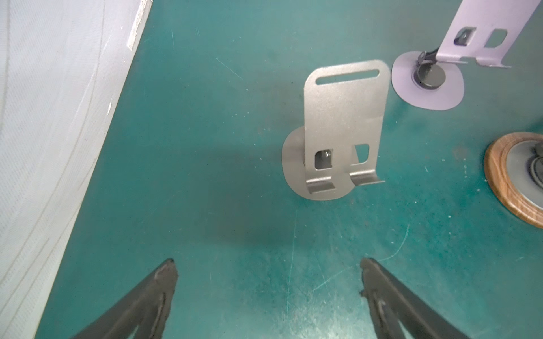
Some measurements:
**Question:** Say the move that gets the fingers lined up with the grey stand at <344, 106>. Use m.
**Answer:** right by 0.054 m, up by 0.062 m

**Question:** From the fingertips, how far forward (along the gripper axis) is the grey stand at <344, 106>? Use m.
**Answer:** roughly 0.072 m

